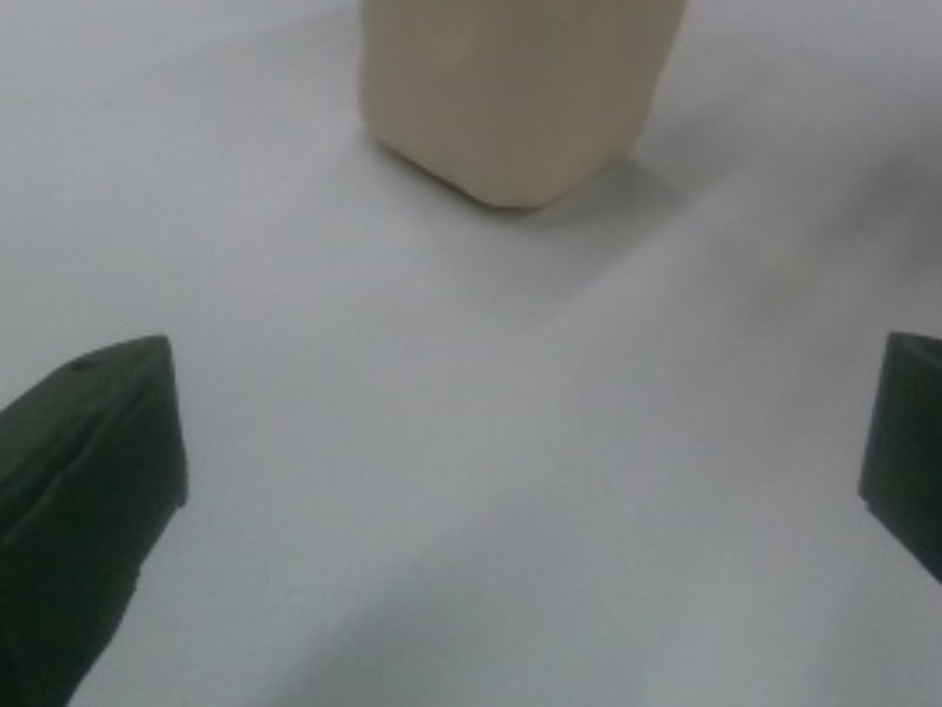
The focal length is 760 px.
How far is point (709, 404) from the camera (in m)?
0.197
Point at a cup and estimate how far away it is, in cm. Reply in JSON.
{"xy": [520, 40], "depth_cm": 19.7}
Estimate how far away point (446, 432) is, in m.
0.181
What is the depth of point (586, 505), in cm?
17.1
